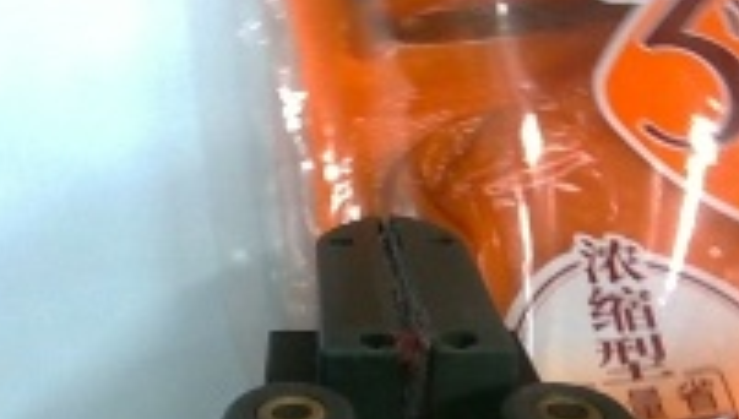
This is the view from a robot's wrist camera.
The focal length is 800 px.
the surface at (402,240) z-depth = 9.7 centimeters
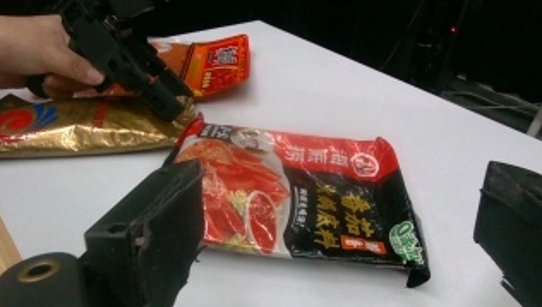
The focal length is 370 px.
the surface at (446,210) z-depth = 32.0 centimeters
